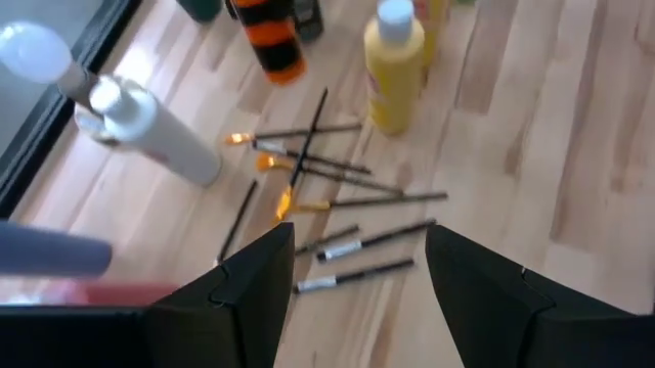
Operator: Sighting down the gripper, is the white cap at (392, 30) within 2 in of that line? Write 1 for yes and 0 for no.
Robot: 0
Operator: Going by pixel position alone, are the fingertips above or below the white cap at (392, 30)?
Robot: below
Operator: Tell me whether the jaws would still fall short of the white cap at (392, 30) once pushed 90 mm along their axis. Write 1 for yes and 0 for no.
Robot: 1
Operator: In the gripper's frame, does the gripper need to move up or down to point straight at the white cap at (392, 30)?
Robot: up
